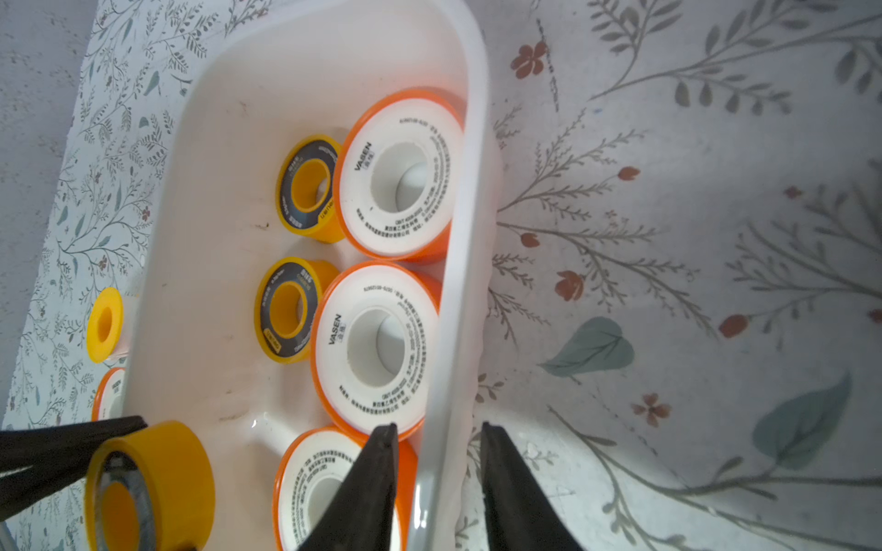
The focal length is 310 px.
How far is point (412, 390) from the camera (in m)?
0.13
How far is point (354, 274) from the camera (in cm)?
14.3
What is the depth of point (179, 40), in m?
0.31
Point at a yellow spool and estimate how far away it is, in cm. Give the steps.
Position in the image: (148, 477)
Opposite edges: (86, 486), (213, 486)
Apparent size = 213 - 86 = 127 px
Real size ≈ 5.0 cm
Distance from the camera = focal length * real size / apparent size = 310 * 5.0 / 127 = 12.2 cm
